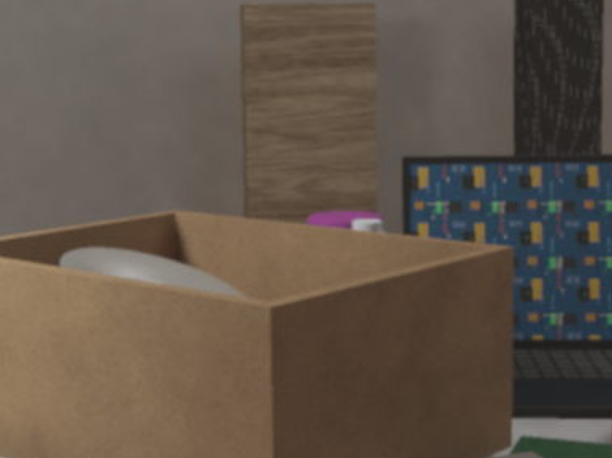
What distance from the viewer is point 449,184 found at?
1.388 metres

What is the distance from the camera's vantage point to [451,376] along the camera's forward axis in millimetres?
1011

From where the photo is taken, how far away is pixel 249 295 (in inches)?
49.19

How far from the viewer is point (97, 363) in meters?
0.962

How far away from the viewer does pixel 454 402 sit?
1018mm

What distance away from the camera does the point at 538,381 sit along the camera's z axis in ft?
4.095

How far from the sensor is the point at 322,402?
35.04 inches

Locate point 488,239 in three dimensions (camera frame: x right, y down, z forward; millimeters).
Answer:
(195, 11, 1386)

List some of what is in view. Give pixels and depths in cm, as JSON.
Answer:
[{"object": "laptop", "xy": [598, 274], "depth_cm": 138.0}]

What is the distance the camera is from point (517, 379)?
4.116ft

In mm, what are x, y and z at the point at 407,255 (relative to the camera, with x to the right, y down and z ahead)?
(88, 23, 1120)
